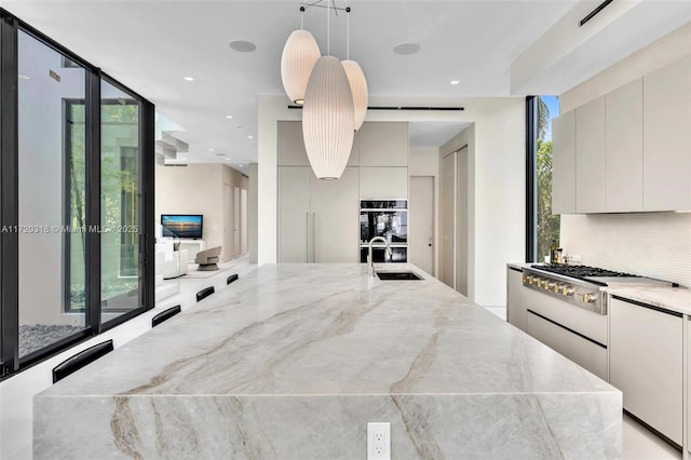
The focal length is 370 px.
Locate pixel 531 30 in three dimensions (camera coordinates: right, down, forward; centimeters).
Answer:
(159, -170, 315)

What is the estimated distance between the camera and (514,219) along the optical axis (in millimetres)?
4934

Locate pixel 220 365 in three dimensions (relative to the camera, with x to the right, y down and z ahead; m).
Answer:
(-0.35, 0.38, 1.04)

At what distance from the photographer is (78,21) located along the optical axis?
9.77 ft

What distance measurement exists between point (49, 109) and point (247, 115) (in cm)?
271

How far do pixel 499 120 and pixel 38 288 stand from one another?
17.8ft

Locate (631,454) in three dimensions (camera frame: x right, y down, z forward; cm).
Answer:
(154, 121, 199)

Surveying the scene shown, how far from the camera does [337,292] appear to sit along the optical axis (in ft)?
7.01

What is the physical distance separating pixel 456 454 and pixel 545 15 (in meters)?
3.30

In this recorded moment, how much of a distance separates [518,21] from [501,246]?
2816mm

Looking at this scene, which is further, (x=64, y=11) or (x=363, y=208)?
(x=363, y=208)

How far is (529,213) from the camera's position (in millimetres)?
4902

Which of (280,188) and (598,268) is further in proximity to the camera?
(280,188)

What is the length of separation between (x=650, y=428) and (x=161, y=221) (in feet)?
37.5

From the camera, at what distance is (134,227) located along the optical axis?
485cm

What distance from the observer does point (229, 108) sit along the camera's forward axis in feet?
17.6

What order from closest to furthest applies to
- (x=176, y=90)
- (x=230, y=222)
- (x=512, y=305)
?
(x=512, y=305), (x=176, y=90), (x=230, y=222)

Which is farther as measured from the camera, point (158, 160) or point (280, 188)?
point (158, 160)

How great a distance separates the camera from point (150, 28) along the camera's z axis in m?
3.10

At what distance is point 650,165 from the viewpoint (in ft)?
7.79

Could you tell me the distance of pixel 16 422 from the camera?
2285 millimetres

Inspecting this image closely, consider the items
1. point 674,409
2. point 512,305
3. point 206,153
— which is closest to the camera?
point 674,409

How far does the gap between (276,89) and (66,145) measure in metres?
2.28
